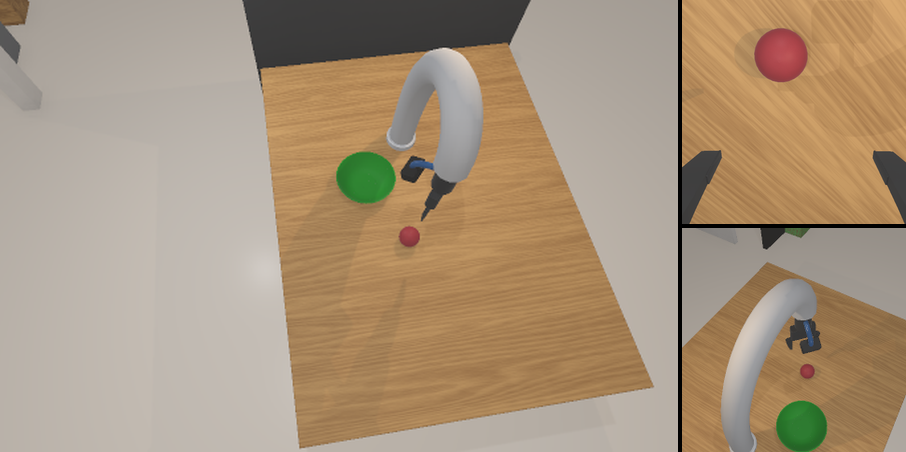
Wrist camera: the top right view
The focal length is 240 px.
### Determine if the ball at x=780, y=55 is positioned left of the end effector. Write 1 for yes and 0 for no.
1

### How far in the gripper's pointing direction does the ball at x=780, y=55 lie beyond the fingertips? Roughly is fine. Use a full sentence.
The forward distance from the fingertips along the approach axis to the ball at x=780, y=55 is 14 cm.

